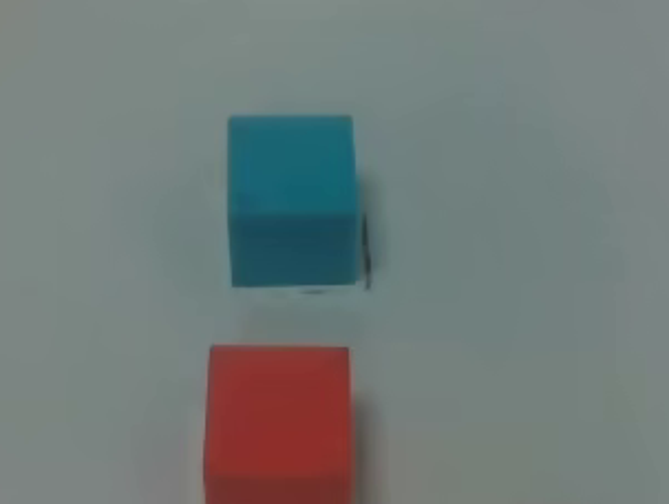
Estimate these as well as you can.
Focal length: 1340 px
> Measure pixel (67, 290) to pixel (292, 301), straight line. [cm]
7.2
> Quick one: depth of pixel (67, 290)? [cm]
43.1
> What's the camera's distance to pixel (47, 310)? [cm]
42.6
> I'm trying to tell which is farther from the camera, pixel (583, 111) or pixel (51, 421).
pixel (583, 111)
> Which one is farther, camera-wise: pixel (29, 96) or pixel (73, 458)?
pixel (29, 96)
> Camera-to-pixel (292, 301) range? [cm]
43.4
